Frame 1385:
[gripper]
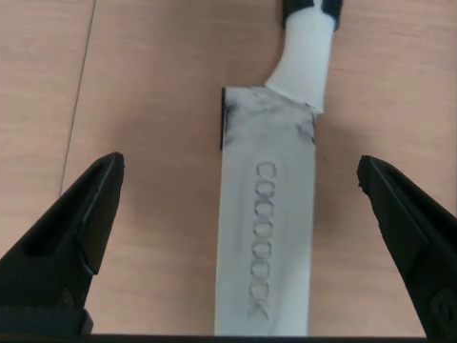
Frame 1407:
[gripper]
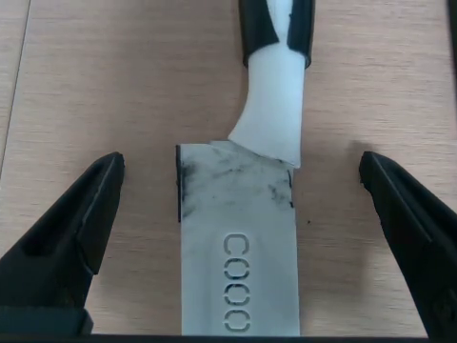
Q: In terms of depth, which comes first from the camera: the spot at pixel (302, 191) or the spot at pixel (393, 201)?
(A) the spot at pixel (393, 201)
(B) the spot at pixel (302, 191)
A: (A)
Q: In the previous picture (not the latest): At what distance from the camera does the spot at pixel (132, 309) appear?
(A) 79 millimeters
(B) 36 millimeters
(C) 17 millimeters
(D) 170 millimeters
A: (D)
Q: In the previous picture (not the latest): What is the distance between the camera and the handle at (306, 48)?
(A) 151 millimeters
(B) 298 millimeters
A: (A)
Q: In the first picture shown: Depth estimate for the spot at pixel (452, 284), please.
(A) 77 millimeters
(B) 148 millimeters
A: (A)
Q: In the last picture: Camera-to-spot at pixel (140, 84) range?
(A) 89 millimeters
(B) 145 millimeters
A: (B)
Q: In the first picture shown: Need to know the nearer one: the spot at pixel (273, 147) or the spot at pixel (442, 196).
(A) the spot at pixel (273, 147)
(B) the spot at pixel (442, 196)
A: (A)
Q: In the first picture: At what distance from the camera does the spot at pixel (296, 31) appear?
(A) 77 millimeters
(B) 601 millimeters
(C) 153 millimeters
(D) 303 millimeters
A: (C)
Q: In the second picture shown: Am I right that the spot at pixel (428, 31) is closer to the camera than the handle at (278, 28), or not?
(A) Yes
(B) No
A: (B)
